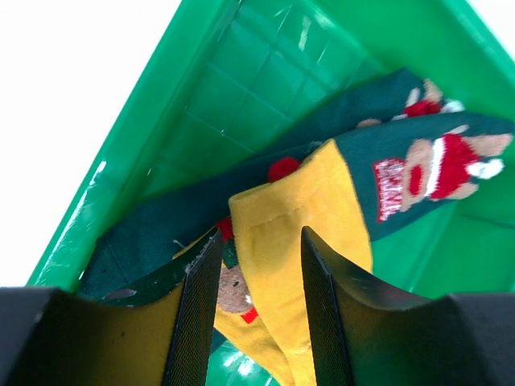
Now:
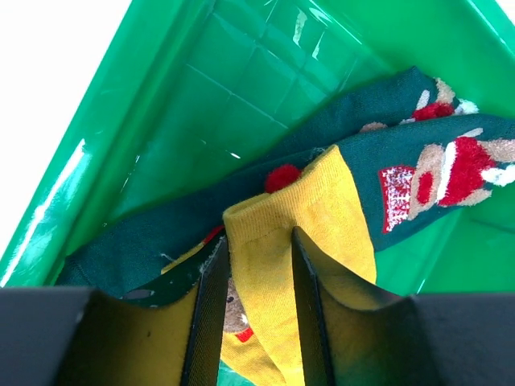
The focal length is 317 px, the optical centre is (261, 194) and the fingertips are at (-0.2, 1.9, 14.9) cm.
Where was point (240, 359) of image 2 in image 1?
[245, 339]
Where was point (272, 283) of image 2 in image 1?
[274, 265]
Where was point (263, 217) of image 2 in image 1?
[266, 204]
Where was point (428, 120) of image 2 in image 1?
[417, 116]
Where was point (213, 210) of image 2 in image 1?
[224, 195]
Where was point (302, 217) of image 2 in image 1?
[302, 205]
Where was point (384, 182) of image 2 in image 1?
[377, 173]
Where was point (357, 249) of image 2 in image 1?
[353, 237]
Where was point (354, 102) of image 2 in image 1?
[351, 100]
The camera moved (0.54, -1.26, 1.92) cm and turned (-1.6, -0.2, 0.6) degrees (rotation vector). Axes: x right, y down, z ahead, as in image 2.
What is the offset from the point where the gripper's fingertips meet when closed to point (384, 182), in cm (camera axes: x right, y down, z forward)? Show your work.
Match in image 1: (377, 173)
Lens distortion: small
Corrected for the turn = (377, 173) rotated by (1.6, 0.2, -0.6) degrees = (378, 163)
Shift in y = 163 - 182 = -19 px
Pixels from centre = 163 - 194 = -31 px
Depth = (focal length * move down - pixels from centre * move ahead) / shift = (317 * (-1.26) - (-31) * 1.92) / (-19) = (-399.42 - (-59.52)) / (-19) = -339.9 / (-19) = 17.9 cm
Right of the camera = (x - centre x) * depth / focal length = (384 - 261) * 17.9 / 317 = 6.9 cm
Down from the camera = (y - centre y) * depth / focal length = (182 - 194) * 17.9 / 317 = -0.7 cm
From the fingertips = (right, down, depth) - fingertips = (6.9, -0.7, 17.9) - (-0.2, 1.9, 14.9) = (7.1, -2.6, 3.0) cm
Between the fingers? no
